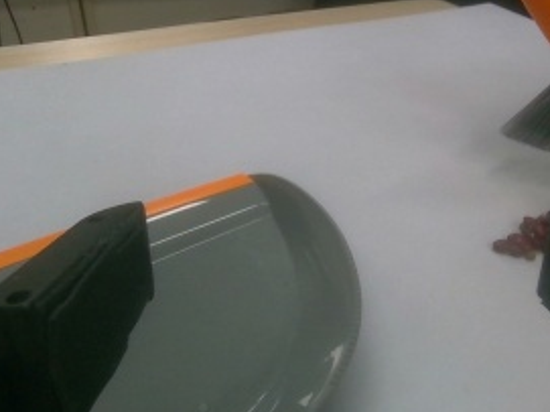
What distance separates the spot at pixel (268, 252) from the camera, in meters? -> 0.223 meters
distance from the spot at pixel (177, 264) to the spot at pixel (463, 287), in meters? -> 0.143 meters
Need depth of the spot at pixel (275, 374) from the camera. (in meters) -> 0.178 meters
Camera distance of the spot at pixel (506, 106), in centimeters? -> 38.0 centimeters
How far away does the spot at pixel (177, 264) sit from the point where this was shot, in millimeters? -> 213 millimeters
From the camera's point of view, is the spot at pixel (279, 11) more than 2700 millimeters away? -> nope
